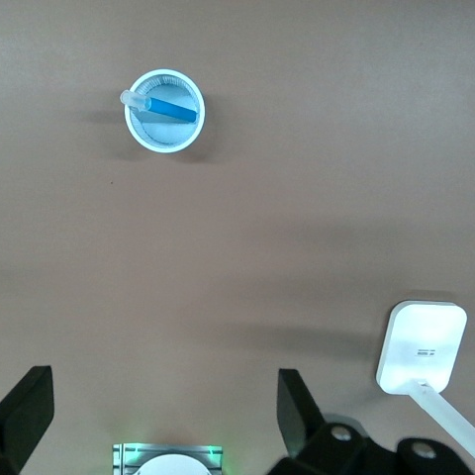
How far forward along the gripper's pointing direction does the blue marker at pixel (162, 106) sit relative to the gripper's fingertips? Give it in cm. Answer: 30.8
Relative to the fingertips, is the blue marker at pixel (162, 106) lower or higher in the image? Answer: Higher
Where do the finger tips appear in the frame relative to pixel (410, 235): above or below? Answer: Below
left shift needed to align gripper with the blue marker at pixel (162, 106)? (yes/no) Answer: Yes
